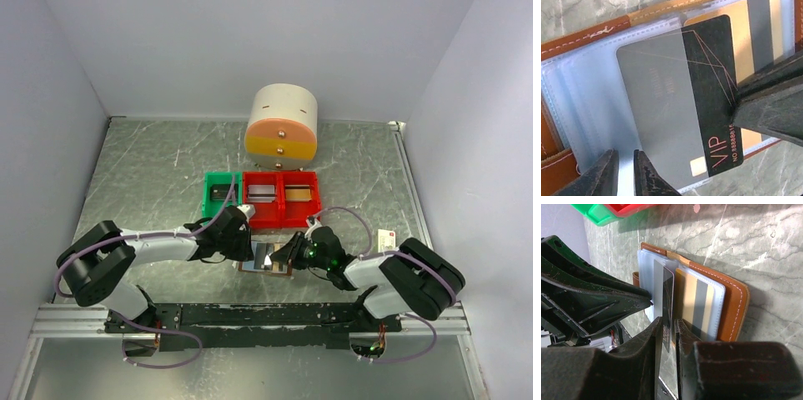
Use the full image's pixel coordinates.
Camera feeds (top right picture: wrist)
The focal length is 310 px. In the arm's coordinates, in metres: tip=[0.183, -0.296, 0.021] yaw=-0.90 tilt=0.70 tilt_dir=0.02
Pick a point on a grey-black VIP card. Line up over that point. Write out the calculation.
Grey-black VIP card: at (681, 98)
Going straight down, the gripper lands at: (635, 154)
Gap right in the image ≈ 0.023 m
Gap up in the image ≈ 0.027 m
Image right, in the arm's axes = (cos(yaw), sin(yaw)) = (cos(-0.90), sin(-0.90)) = (0.622, -0.783)
Image up, in the arm's axes = (-sin(yaw), cos(yaw)) = (0.783, 0.622)
Move = gap right × image right + gap up × image up = 0.023 × (0.622, -0.783) + 0.027 × (0.783, 0.622) = (0.035, -0.001) m
Goal = tip + move = (0.183, -0.296) + (0.035, -0.001) = (0.218, -0.297) m
Length of the move = √(0.035² + (-0.001)²) = 0.035 m
Lined up before the move (within 0.02 m)? 0.035 ≥ 0.02, so no
